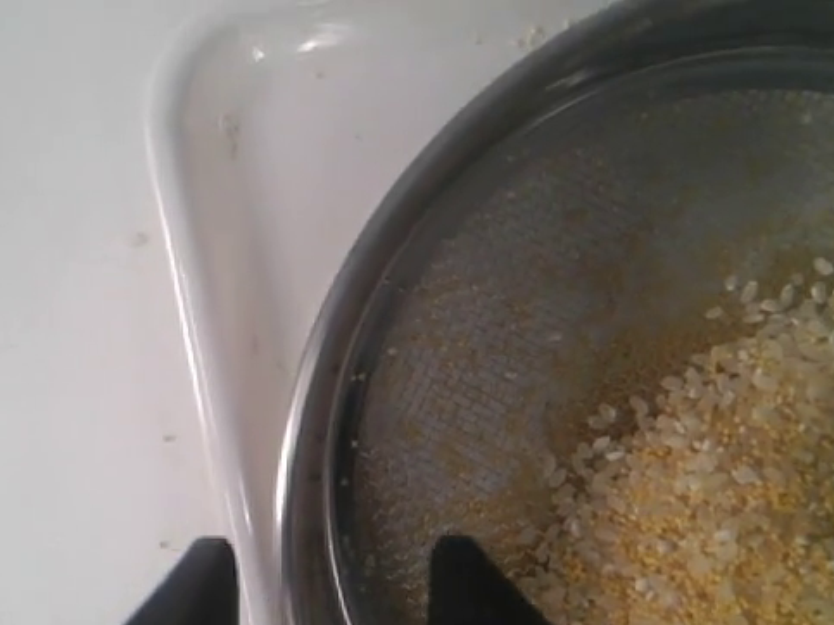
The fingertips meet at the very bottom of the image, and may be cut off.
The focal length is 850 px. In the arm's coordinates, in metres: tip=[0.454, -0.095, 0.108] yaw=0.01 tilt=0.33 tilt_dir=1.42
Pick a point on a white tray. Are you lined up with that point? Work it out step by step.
White tray: pixel (292, 113)
Spot straight below the gripper: (311, 499)
Offset right in the picture ≈ -0.004 m
Offset up in the picture ≈ 0.090 m
Picture right, in the arm's axes = (cos(yaw), sin(yaw)) = (cos(0.01), sin(0.01)) = (1.000, 0.010)
Picture up, in the arm's axes = (-sin(yaw), cos(yaw)) = (-0.010, 1.000)
Move = offset right × picture right + offset up × picture up = -0.004 × (1.000, 0.010) + 0.090 × (-0.010, 1.000) = (-0.005, 0.090) m
Target = tip + move = (0.454, -0.095) + (-0.005, 0.090) = (0.449, -0.005) m
Length of the move = √((-0.005)² + 0.090²) = 0.090 m
Lined up (within 0.02 m)? 0.090 ≥ 0.02, so no
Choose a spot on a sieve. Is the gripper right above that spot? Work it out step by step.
Sieve: pixel (682, 142)
Spot straight below the gripper: (311, 499)
Offset right in the picture ≈ 0.083 m
Offset up in the picture ≈ 0.082 m
Picture right, in the arm's axes = (cos(yaw), sin(yaw)) = (cos(0.01), sin(0.01)) = (1.000, 0.010)
Picture up, in the arm's axes = (-sin(yaw), cos(yaw)) = (-0.010, 1.000)
Move = offset right × picture right + offset up × picture up = 0.083 × (1.000, 0.010) + 0.082 × (-0.010, 1.000) = (0.082, 0.083) m
Target = tip + move = (0.454, -0.095) + (0.082, 0.083) = (0.536, -0.012) m
Length of the move = √(0.082² + 0.083²) = 0.117 m
Lined up (within 0.02 m)? 0.117 ≥ 0.02, so no
